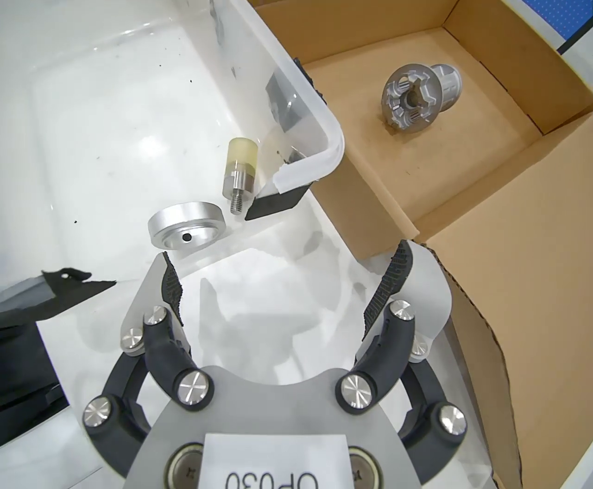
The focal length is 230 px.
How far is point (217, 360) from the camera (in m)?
0.161
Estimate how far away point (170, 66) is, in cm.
22.1
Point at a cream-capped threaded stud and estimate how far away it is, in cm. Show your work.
Position in the image: (239, 167)
Opposite edges: (236, 214), (243, 137)
Span in the image = sqrt((243 - 236)^2 + (214 - 137)^2) = 77 px
Physical span: about 6.3 cm
Depth = focal length * physical span / span in the image = 230 * 6.3 / 77 = 18.8 cm
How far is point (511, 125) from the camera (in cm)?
24.7
